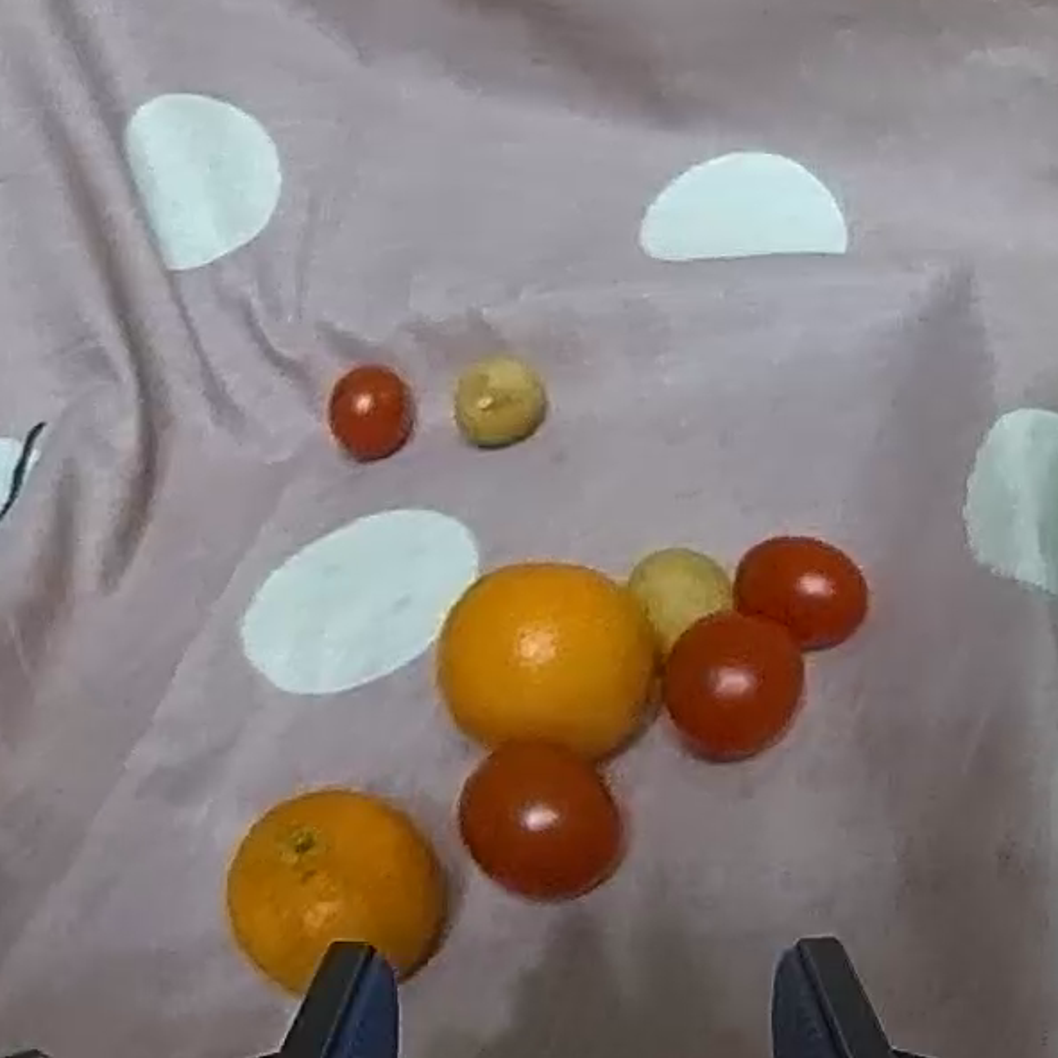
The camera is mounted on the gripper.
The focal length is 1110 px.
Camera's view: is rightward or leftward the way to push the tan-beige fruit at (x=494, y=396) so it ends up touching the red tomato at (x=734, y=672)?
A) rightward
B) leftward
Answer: A) rightward
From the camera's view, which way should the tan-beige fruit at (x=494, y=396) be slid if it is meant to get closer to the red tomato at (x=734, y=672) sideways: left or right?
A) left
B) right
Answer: B) right
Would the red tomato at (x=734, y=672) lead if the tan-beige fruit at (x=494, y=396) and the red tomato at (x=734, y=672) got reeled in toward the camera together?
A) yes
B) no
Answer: A) yes
